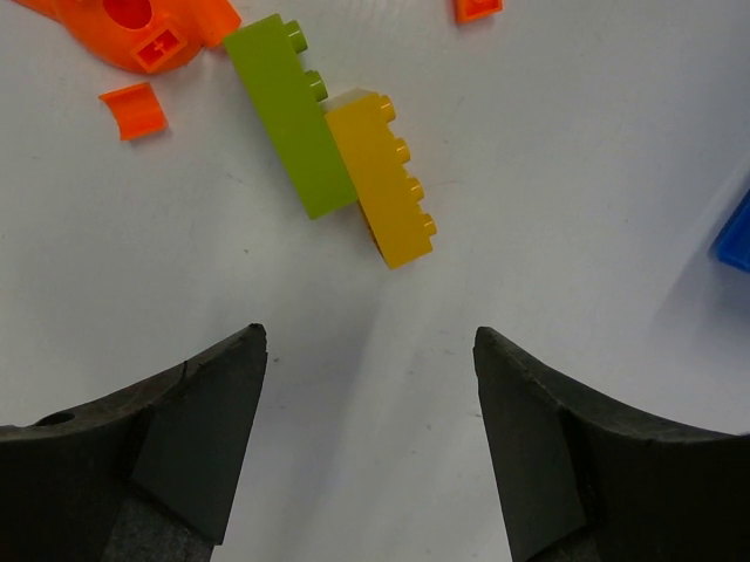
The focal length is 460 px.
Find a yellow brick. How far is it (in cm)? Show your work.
Location: (381, 176)
Edges: (354, 186), (404, 167)
Span in the image = sqrt((404 - 354)^2 + (186 - 167)^2) = 53 px
Physical span ≈ 1.9 cm
Depth = focal length * physical span / span in the image = 460 * 1.9 / 53 = 16.5 cm
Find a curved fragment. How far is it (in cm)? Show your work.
Location: (135, 108)
Edges: (115, 118), (158, 104)
Span in the image = sqrt((158 - 115)^2 + (118 - 104)^2) = 45 px
Physical span ≈ 1.6 cm
Depth = focal length * physical span / span in the image = 460 * 1.6 / 45 = 16.4 cm
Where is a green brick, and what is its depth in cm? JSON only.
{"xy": [294, 117], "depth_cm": 15.0}
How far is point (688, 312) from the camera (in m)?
0.273
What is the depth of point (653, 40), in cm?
19.7
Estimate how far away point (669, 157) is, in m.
0.223
